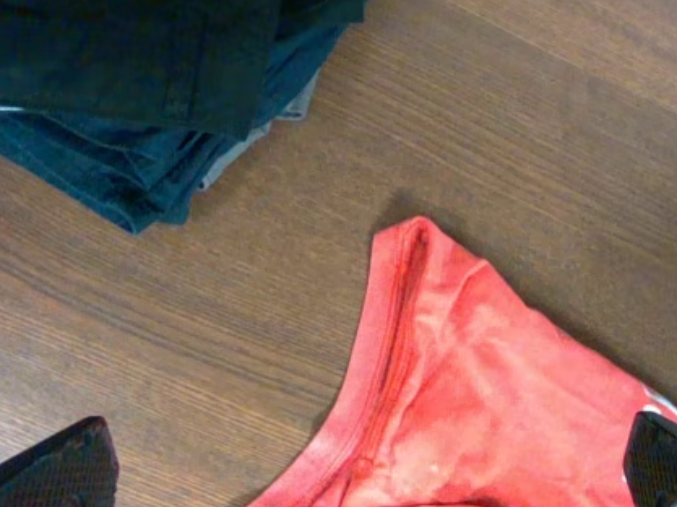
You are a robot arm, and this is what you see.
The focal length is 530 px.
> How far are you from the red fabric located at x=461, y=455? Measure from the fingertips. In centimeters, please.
22.5cm from the fingertips.
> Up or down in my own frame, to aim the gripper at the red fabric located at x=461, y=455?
Move down.
